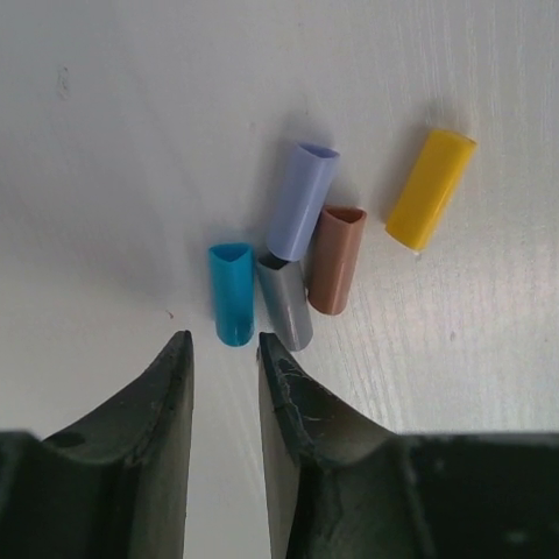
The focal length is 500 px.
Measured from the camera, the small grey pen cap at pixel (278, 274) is 14.1 cm away.
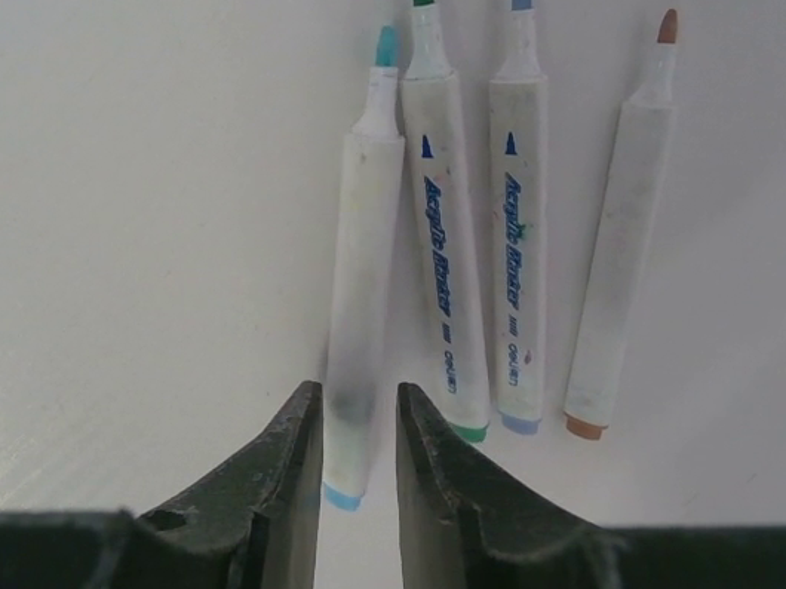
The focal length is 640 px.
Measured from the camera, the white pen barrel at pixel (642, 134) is 15.3 cm away.
